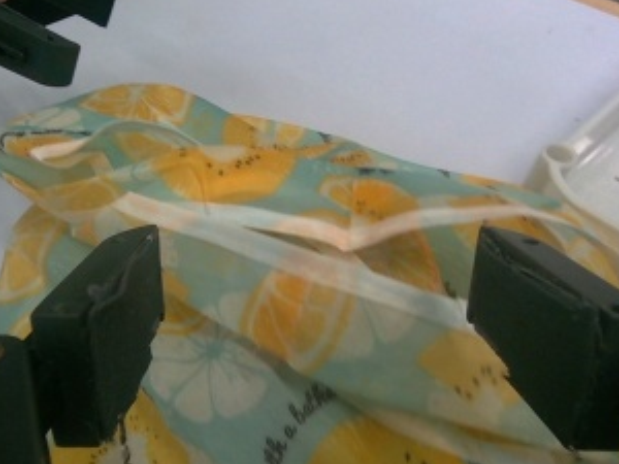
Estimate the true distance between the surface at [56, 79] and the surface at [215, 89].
14cm.
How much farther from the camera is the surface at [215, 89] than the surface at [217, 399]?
19cm.
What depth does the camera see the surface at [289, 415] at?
12cm.
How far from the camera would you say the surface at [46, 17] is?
37cm.
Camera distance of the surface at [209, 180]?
14cm.
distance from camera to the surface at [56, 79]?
19cm.
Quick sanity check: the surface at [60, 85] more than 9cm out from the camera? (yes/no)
Yes.
